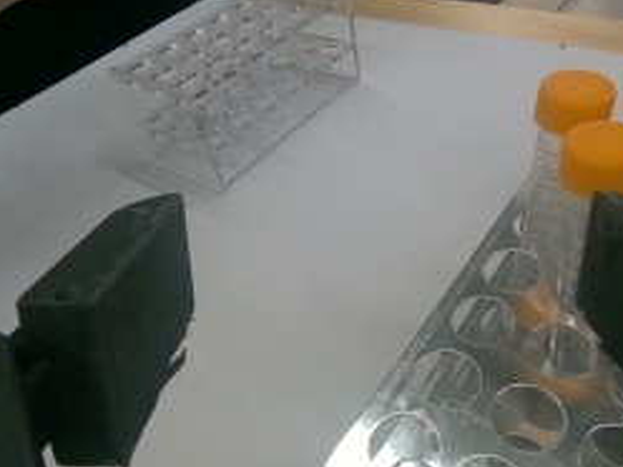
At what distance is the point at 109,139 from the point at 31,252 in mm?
122

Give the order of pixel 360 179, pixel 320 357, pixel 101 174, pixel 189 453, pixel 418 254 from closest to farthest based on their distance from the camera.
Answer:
pixel 189 453, pixel 320 357, pixel 418 254, pixel 360 179, pixel 101 174

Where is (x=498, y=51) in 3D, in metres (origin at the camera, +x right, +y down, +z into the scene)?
(0.149, -0.145, 0.423)

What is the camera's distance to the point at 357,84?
42.4cm

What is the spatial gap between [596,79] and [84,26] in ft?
2.893

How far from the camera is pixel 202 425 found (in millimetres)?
241

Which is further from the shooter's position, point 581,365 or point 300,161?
point 300,161

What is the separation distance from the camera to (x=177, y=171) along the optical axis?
0.384 meters

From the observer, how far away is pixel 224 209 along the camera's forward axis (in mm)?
345

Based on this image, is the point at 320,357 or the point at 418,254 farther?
the point at 418,254

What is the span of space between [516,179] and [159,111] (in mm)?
244

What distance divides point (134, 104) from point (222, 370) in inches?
11.58

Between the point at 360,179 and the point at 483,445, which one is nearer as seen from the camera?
the point at 483,445

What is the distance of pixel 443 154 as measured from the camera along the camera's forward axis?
0.342m

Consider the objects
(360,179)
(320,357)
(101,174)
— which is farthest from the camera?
(101,174)

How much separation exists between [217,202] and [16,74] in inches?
22.66

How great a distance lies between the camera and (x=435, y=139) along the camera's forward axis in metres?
0.355

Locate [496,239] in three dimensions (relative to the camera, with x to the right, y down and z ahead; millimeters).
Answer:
(64, 2, 186)

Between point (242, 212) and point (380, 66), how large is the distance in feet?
0.604

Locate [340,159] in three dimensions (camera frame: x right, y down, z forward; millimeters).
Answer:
(19, -49, 359)

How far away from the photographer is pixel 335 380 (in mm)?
244

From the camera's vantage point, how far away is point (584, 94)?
14.6 cm

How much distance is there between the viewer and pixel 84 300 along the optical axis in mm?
69
